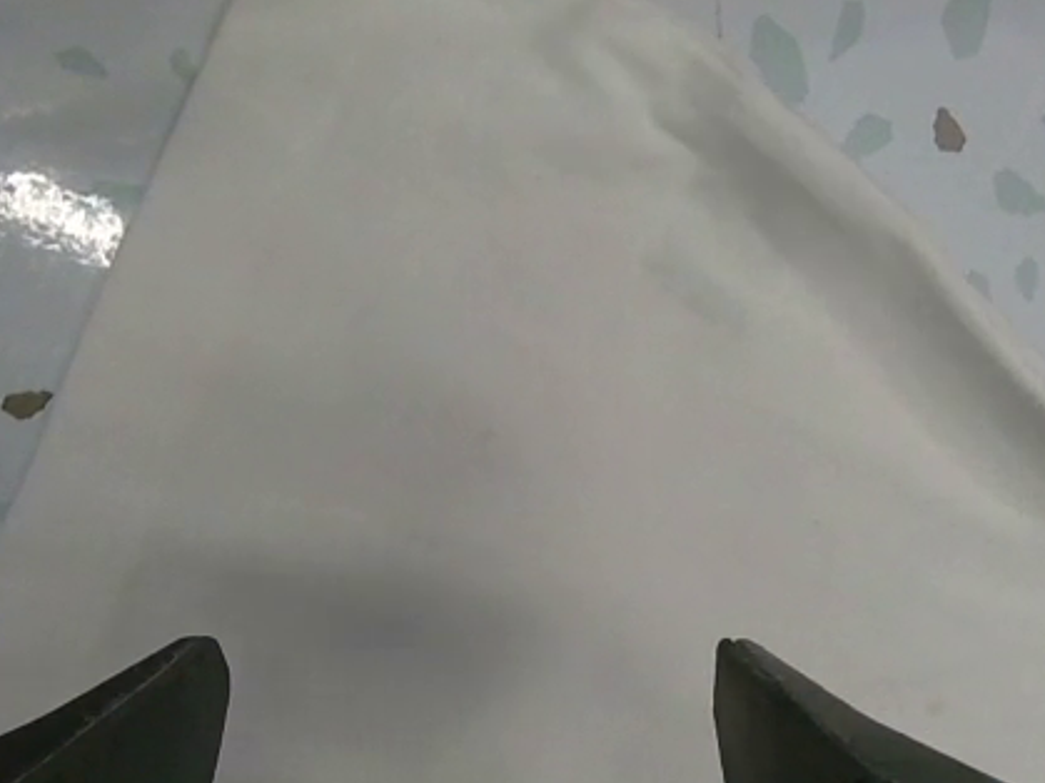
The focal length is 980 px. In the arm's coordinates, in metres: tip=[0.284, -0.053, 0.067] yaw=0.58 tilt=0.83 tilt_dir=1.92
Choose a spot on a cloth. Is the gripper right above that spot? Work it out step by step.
Cloth: pixel (512, 370)
Where the gripper would land: (409, 608)
Offset right in the image ≈ 0.021 m
Offset up in the image ≈ 0.050 m
Image right, in the arm's axes = (cos(yaw), sin(yaw)) = (cos(0.58), sin(0.58)) = (0.836, 0.548)
Image up, in the arm's axes = (-sin(yaw), cos(yaw)) = (-0.548, 0.836)
Move = offset right × image right + offset up × image up = 0.021 × (0.836, 0.548) + 0.050 × (-0.548, 0.836) = (-0.010, 0.053) m
New position = tip + move = (0.284, -0.053) + (-0.010, 0.053) = (0.274, 0.000) m
Length of the move = √((-0.010)² + 0.053²) = 0.054 m
Lined up (within 0.02 m)? 0.054 ≥ 0.02, so no
